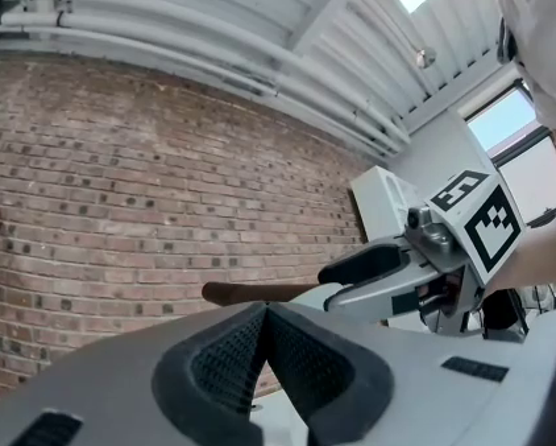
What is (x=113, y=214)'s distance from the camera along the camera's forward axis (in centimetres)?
62.1

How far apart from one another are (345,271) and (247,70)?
1437mm

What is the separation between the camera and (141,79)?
2.818 ft

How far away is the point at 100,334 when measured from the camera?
47.6 cm

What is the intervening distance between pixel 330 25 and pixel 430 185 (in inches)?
81.49

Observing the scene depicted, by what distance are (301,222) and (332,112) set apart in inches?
45.78

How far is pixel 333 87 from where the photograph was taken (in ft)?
4.469

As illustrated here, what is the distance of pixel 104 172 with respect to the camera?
2.079 feet

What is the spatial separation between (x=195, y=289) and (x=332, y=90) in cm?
170.2

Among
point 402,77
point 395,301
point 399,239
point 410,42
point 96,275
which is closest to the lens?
point 395,301

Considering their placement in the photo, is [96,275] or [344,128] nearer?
[96,275]

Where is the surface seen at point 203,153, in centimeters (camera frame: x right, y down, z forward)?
(-38.8, -36.1, 95.6)

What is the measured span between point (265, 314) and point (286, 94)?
1.671 m

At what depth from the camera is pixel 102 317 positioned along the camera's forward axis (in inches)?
19.59

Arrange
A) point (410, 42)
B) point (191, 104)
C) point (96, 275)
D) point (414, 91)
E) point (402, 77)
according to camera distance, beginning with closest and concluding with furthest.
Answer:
point (96, 275)
point (191, 104)
point (410, 42)
point (402, 77)
point (414, 91)

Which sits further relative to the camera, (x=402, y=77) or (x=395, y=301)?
(x=402, y=77)

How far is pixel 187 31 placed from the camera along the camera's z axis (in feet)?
2.764

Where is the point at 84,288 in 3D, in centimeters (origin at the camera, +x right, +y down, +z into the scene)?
(-64.5, 24.0, 49.0)

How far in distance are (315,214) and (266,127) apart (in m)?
0.717

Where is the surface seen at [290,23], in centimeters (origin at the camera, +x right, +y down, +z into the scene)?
(13.2, -154.6, 112.1)

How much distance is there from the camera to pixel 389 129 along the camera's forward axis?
6.302ft

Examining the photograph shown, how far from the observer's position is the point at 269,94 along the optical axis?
1.336 m

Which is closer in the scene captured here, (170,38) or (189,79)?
(170,38)
